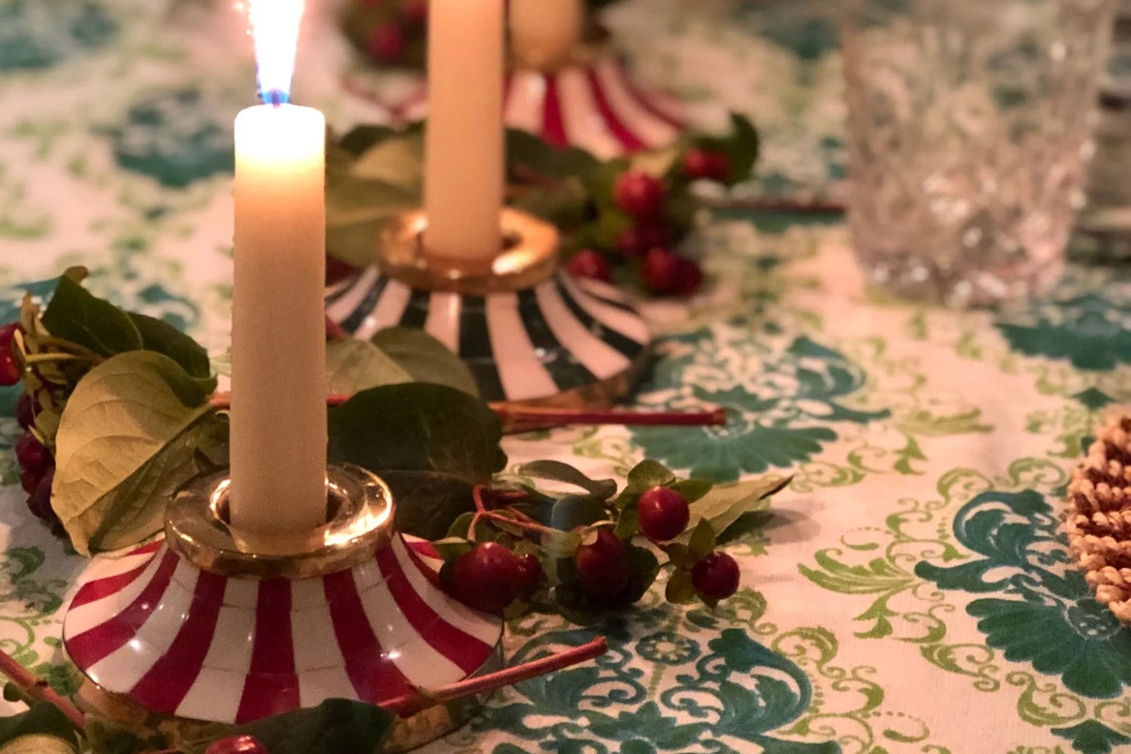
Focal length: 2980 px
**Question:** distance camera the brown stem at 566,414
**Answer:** Approx. 81.0 cm.

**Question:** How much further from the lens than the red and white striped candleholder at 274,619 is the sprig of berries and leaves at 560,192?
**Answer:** Approx. 21.9 cm.

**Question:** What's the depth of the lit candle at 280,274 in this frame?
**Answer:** Approx. 67.4 cm.

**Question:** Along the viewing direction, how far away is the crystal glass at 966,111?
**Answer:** Approx. 91.9 cm.

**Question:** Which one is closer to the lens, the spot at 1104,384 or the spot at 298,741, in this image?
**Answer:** The spot at 298,741.

